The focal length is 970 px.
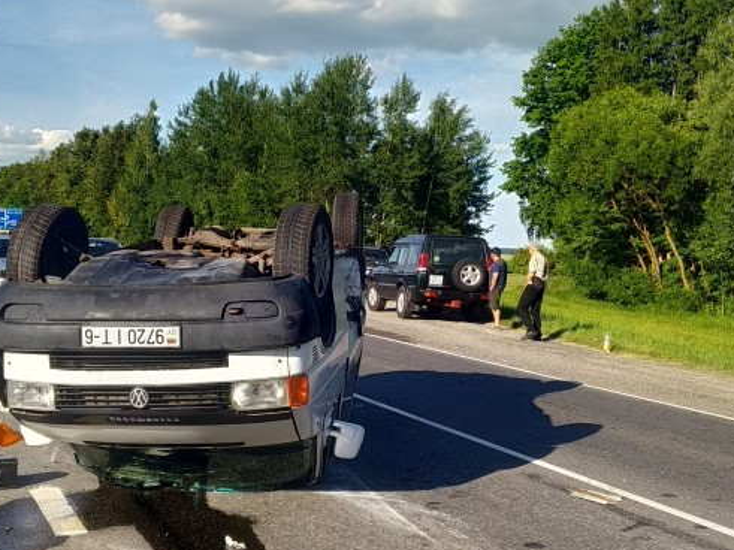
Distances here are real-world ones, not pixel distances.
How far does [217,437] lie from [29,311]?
1.20m

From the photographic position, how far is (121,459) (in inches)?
215

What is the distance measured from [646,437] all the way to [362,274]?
129 inches

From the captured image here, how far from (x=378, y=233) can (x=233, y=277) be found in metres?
47.2

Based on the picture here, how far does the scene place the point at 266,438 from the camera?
5.20m

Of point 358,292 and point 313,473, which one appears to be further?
point 358,292

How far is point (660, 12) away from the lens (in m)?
61.6

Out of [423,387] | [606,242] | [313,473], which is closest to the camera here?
[313,473]

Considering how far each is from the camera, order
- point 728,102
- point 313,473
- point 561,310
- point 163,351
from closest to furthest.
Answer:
1. point 163,351
2. point 313,473
3. point 561,310
4. point 728,102

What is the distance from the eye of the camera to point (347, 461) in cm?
757

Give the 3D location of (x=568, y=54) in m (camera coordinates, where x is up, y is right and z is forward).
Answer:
(14.13, 12.86, 64.00)

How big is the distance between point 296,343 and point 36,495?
2.37m

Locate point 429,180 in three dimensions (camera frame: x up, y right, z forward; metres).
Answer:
(5.18, 3.39, 53.84)

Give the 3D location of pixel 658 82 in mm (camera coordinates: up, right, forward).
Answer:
(11493, 17374, 60164)

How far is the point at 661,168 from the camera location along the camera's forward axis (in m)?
43.4

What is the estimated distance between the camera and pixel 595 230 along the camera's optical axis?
46737 millimetres

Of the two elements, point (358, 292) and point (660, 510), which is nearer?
point (660, 510)

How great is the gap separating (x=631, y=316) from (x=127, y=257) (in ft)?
96.5

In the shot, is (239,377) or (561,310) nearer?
(239,377)

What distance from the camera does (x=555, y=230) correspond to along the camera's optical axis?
57.1 metres

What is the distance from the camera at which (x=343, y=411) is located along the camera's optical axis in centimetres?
761

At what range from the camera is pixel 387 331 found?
19.9 metres

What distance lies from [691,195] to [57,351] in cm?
4312
